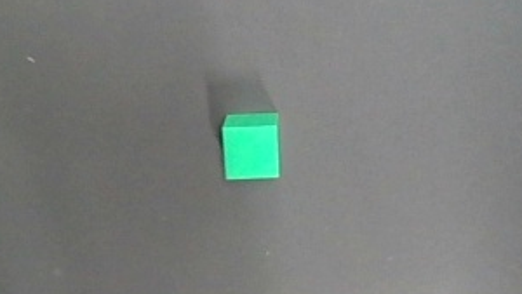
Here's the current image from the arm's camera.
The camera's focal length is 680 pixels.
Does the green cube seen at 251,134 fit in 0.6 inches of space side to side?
No
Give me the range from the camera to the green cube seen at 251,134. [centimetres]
It's 43.3 centimetres away.
